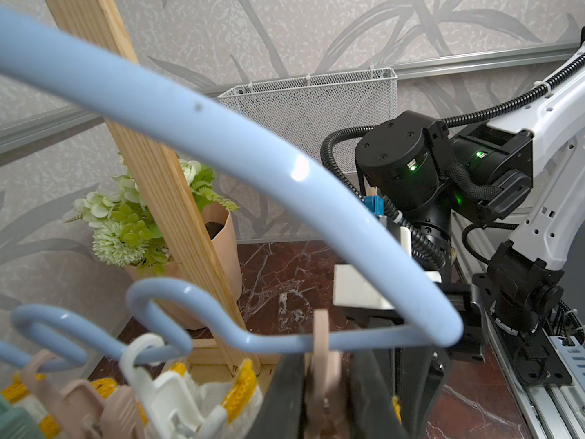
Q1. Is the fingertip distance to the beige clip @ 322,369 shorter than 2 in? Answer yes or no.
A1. Yes

